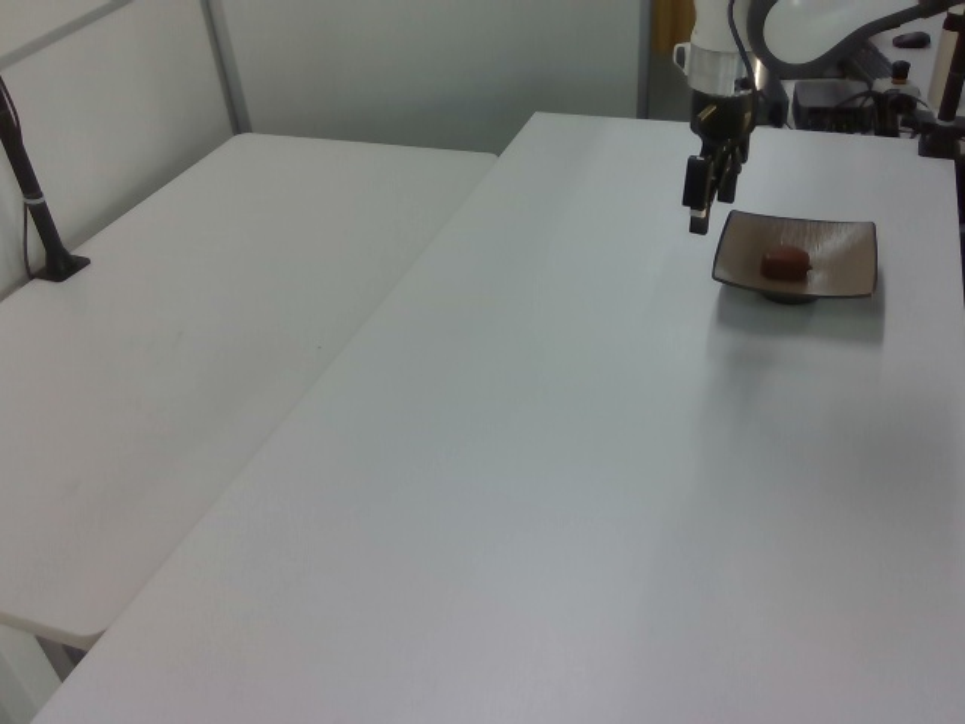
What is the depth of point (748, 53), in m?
0.99
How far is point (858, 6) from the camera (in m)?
0.84
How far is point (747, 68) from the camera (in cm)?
99.9
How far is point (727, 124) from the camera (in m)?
1.04
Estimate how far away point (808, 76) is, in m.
0.90
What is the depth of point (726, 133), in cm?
104.9
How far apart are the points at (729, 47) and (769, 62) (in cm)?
9.7
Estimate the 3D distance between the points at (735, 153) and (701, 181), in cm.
7.9
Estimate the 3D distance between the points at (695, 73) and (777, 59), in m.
0.15
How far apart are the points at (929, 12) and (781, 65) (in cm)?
13.2
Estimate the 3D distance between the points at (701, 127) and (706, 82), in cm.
5.6
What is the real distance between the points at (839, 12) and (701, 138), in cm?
23.8
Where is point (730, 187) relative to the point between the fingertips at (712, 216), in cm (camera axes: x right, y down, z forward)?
2.7, -3.9, 1.4
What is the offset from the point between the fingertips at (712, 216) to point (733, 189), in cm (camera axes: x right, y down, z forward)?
3.0, -3.6, 1.3
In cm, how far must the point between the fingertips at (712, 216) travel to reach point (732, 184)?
5.1
